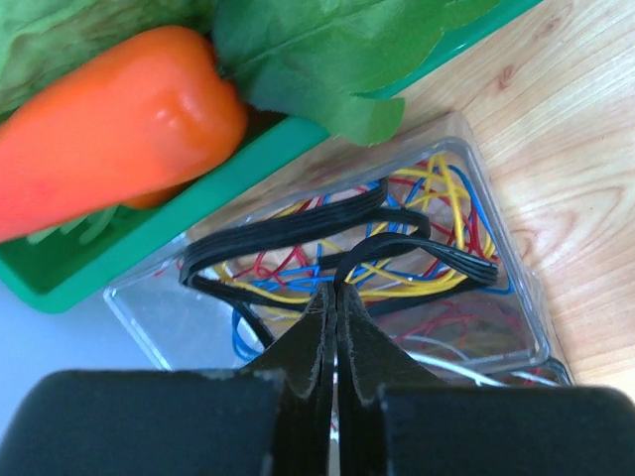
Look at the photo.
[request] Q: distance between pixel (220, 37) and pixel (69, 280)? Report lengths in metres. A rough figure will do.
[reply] Around 0.14 meters, point to point.
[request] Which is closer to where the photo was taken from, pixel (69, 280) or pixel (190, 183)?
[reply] Pixel (190, 183) is nearer.
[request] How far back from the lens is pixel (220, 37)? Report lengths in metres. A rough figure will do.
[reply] Depth: 0.12 meters.
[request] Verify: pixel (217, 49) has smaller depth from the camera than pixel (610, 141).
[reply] yep
